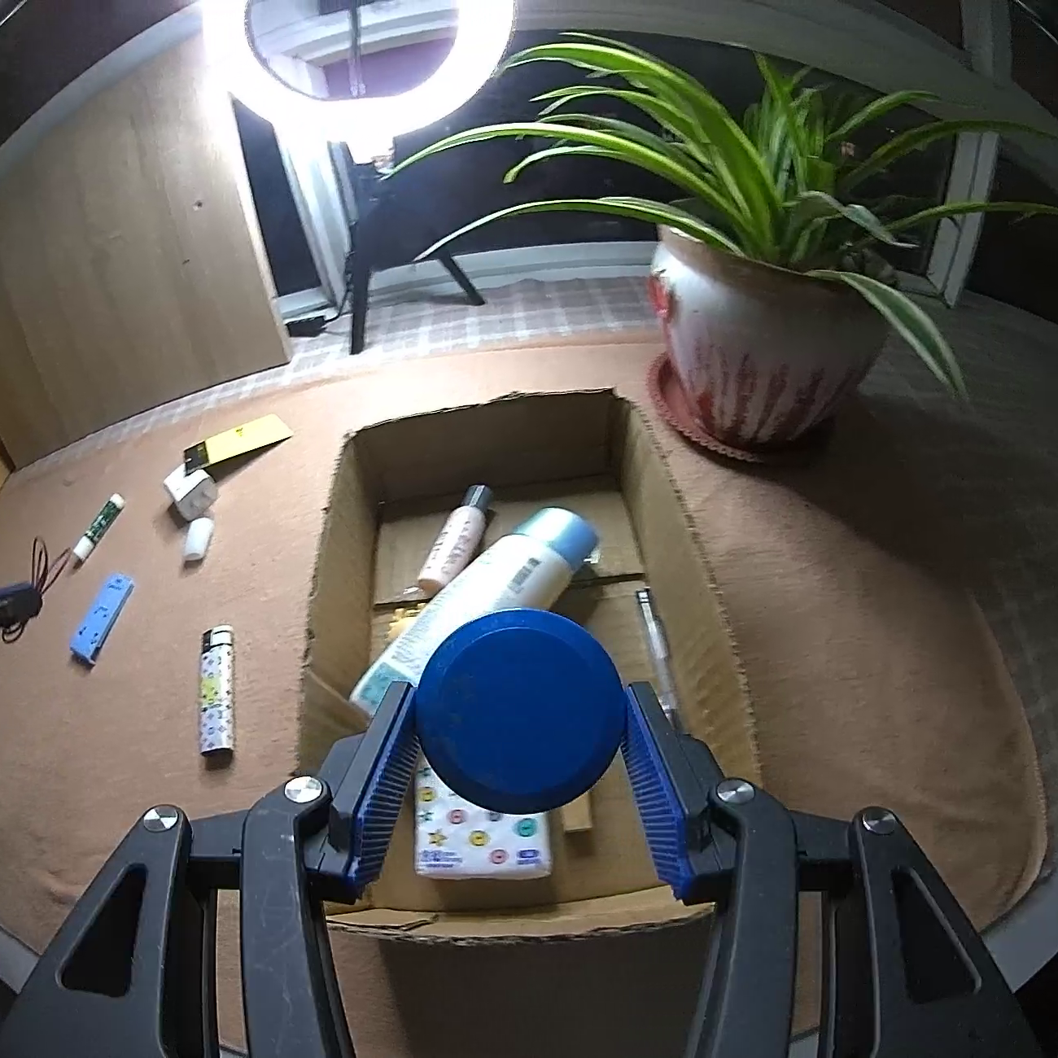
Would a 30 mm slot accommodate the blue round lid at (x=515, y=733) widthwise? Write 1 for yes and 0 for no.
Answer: 0
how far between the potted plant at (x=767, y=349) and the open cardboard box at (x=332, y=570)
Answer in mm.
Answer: 258 mm
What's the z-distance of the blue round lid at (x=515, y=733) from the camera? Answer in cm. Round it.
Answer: 11 cm
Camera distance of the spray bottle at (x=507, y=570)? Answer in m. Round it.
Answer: 0.24 m
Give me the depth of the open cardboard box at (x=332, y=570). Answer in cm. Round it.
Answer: 24 cm
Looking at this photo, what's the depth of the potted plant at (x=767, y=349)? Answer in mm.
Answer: 232 mm
